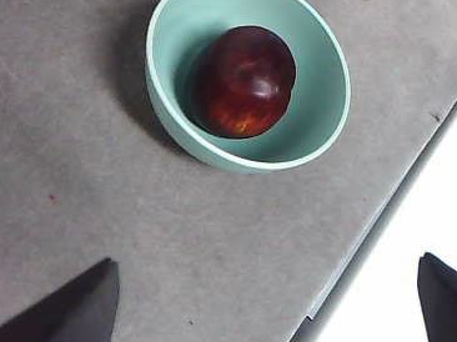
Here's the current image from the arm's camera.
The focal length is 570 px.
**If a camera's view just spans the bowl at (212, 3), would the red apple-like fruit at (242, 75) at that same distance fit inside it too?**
yes

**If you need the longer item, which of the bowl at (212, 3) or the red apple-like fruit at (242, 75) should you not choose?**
the red apple-like fruit

